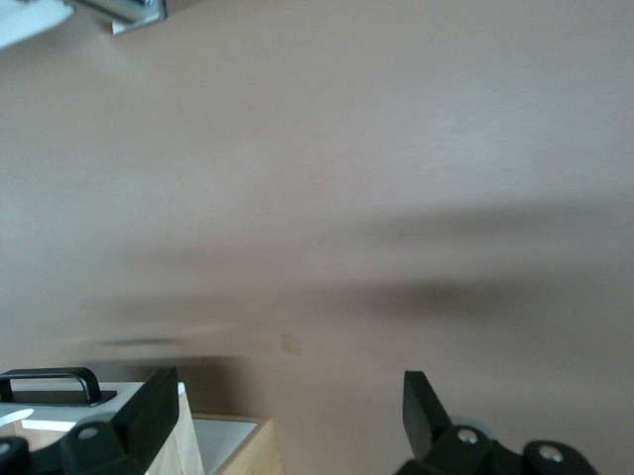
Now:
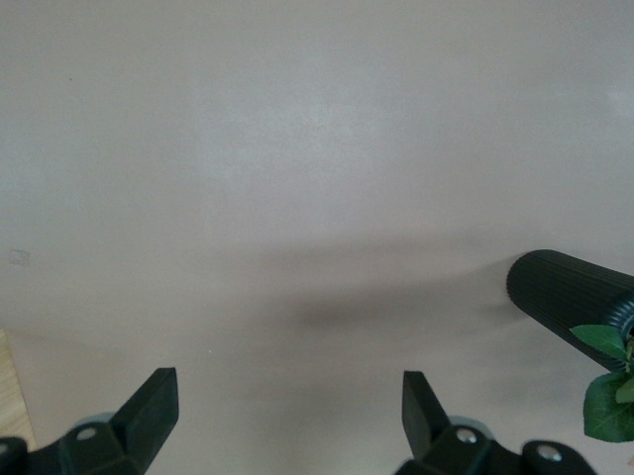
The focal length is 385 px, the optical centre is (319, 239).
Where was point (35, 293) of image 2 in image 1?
[308, 384]
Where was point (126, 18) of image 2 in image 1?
[444, 35]
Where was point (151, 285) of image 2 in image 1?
[457, 397]
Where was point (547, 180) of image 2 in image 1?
out of view
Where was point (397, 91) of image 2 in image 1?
out of view
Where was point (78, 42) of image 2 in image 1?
[376, 78]
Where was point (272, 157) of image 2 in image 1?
out of view
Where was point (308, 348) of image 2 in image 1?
out of view
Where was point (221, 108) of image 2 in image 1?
[595, 151]
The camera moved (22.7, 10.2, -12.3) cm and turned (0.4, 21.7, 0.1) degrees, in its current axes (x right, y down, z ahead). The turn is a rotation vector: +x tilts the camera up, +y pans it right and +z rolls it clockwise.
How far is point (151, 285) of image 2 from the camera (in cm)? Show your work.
In image 1: (457, 397)
Lens distortion: small
Corrected for the turn = (457, 397) rotated by (-0.4, -21.7, -0.1) degrees = (306, 391)
Shift in x = 306 − 151 = 155 px
Pixels from centre = 306 − 319 = -13 px
Depth = (focal length × move right − pixels from centre × move ahead) ÷ shift = (385 × 22.7 − (-13) × (-12.3)) ÷ 155 = (8739.5 − 159.9) ÷ 155 = 8579.6 ÷ 155 = 55.4 cm
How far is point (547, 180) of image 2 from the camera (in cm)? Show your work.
In image 1: out of view, so can't triangulate
Depth by eye ≈ 51.0 cm
